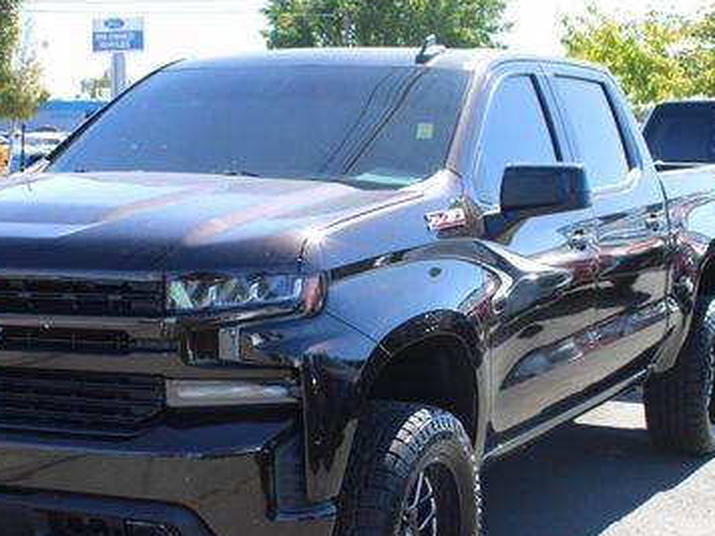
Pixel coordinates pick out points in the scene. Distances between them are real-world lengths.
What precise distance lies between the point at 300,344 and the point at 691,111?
335 inches

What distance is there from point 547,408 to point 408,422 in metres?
1.43

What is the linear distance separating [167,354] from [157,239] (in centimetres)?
33

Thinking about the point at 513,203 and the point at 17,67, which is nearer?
the point at 513,203

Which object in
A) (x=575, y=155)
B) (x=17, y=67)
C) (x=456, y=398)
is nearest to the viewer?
(x=456, y=398)

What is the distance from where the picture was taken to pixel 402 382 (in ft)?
14.6

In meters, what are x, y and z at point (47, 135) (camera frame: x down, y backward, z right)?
(-5.91, -61.78, -13.84)

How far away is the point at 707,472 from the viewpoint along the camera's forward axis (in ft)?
22.9

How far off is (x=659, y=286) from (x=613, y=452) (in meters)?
1.35

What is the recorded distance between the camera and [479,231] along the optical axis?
4.70 metres

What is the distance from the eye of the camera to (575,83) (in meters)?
6.17

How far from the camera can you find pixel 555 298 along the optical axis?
5178 mm

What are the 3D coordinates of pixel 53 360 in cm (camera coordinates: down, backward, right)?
(25, -367, -81)

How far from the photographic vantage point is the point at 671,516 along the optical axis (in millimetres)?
6119

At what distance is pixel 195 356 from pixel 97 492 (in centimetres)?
44

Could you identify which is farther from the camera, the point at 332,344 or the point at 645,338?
the point at 645,338

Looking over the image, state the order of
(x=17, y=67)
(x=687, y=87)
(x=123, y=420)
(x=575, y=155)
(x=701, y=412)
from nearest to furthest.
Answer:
(x=123, y=420)
(x=575, y=155)
(x=701, y=412)
(x=687, y=87)
(x=17, y=67)

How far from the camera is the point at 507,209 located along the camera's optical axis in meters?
4.89

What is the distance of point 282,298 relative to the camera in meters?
3.71

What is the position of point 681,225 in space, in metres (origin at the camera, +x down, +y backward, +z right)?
(-0.20, -6.74, 1.57)

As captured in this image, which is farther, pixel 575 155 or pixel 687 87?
pixel 687 87

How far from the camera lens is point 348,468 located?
3.90 m

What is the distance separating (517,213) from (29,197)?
172 centimetres
